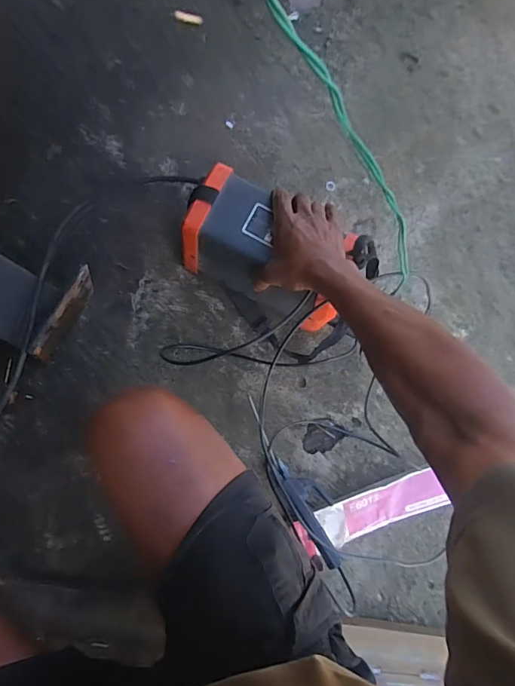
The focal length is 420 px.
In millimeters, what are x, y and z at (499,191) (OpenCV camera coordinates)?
(449, -274, 890)

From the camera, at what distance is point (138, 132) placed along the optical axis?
0.720m

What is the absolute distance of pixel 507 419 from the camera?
31.4cm

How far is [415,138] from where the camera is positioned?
0.856 meters

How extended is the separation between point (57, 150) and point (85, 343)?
0.308 metres

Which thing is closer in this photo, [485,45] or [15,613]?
[15,613]

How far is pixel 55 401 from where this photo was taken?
0.631 meters

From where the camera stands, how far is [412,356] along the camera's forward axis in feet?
1.206

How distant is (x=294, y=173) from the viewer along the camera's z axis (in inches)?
31.02

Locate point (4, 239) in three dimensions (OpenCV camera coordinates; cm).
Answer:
(-38.7, -15.3, 62.7)

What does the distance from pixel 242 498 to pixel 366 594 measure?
520 mm

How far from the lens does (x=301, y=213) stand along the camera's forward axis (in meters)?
0.548

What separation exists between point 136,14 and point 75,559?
88.4 cm

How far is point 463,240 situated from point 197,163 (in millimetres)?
505

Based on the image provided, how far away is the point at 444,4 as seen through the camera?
89.5cm

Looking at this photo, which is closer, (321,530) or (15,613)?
(15,613)

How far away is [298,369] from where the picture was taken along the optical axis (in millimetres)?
740

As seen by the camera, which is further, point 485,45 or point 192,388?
point 485,45

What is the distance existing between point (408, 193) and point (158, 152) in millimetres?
442

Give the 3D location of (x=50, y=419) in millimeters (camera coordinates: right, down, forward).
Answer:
(-329, 124, 624)

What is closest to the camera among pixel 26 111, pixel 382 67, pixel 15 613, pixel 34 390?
pixel 15 613

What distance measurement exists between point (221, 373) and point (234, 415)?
74mm

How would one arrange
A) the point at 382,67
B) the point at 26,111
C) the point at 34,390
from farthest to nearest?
the point at 382,67 > the point at 26,111 > the point at 34,390
